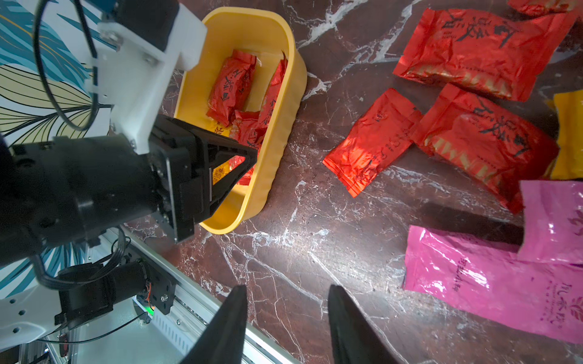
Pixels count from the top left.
The red tea bag at (231, 87) stays where it is. Does the red sachet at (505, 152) need to be moved left or right to reach it?
a) right
b) left
Answer:
b)
Down or up in the picture: which way must the red sachet go to end up at the red tea bag at (231, 87)?
a) down
b) up
Answer:
b)
With respect to the camera, is the red tea bag at (231, 87) moved farther or closer when it's brought to the red sachet?
a) closer
b) farther
Answer:
a)
Estimate the width of the red tea bag at (231, 87): is it below 7 cm?
a) Yes
b) No
Answer:
a)
